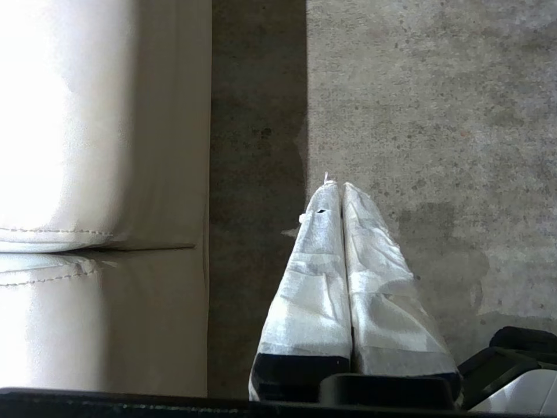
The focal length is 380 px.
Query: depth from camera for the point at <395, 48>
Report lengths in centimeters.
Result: 62.8
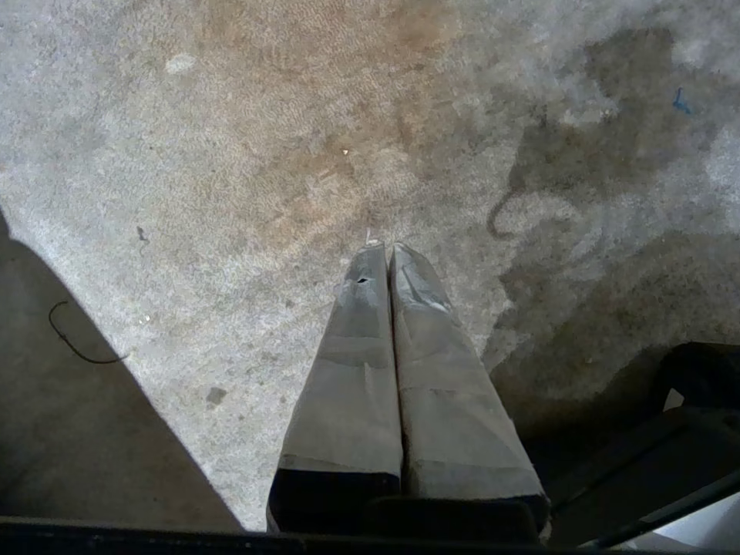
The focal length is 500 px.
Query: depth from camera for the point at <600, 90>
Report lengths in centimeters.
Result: 46.5
